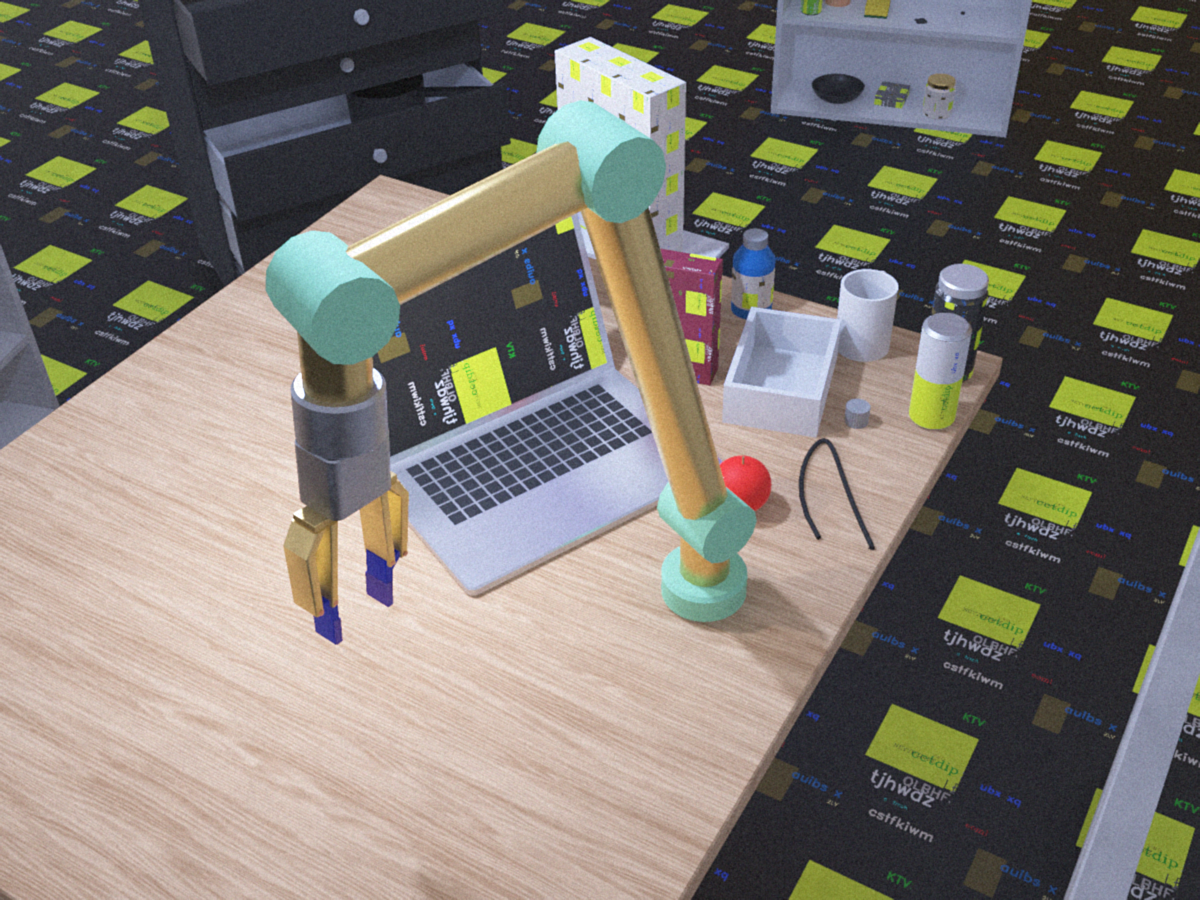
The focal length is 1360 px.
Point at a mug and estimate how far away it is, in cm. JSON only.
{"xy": [866, 314], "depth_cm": 162.9}
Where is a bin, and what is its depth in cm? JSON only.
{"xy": [781, 365], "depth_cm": 166.8}
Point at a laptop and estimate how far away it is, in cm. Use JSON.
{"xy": [515, 413], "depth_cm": 159.5}
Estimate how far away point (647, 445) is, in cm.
154.5
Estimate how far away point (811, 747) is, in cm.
204.1
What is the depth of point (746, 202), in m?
3.248
